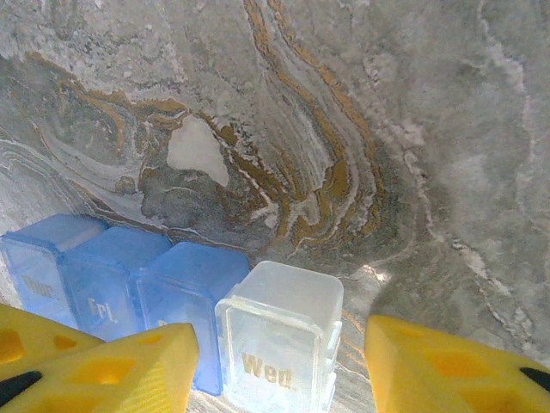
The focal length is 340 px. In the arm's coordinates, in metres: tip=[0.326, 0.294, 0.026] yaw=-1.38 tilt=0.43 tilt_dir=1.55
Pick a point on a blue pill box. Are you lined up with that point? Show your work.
Blue pill box: at (182, 286)
Where the gripper would land: (279, 334)
Offset right in the picture ≈ -0.024 m
Offset up in the picture ≈ 0.015 m
Picture right, in the arm's axes = (cos(yaw), sin(yaw)) = (cos(-1.38), sin(-1.38)) = (0.190, -0.982)
Picture up, in the arm's axes = (-sin(yaw), cos(yaw)) = (0.982, 0.190)
Move = offset right × picture right + offset up × picture up = -0.024 × (0.190, -0.982) + 0.015 × (0.982, 0.190) = (0.010, 0.026) m
New position = tip + move = (0.326, 0.294) + (0.010, 0.026) = (0.336, 0.320) m
Length of the move = √(0.010² + 0.026²) = 0.028 m
Lined up (within 0.02 m)? 0.028 ≥ 0.02, so no
